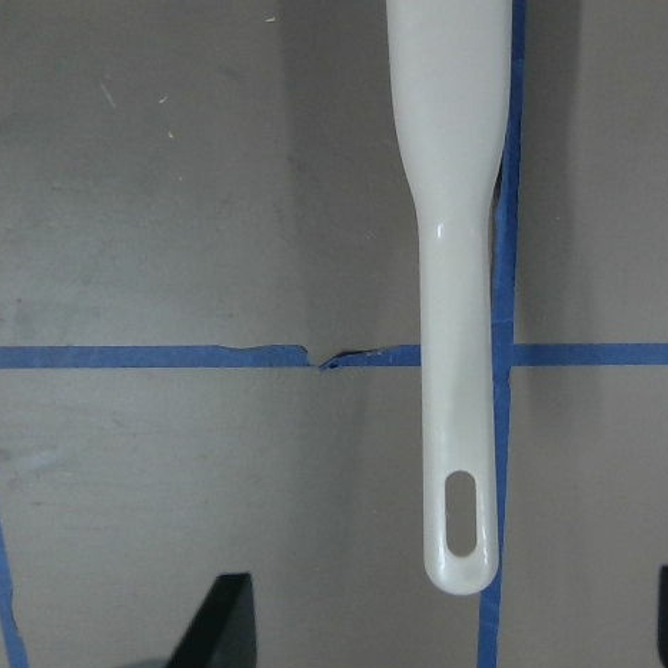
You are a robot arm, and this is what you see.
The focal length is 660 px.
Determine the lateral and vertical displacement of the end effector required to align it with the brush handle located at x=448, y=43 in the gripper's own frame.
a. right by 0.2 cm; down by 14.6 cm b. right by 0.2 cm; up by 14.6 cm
b.
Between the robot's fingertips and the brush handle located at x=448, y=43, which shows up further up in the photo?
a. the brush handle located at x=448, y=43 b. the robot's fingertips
a.
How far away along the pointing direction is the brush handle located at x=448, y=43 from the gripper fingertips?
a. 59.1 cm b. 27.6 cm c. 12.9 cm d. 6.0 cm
d.
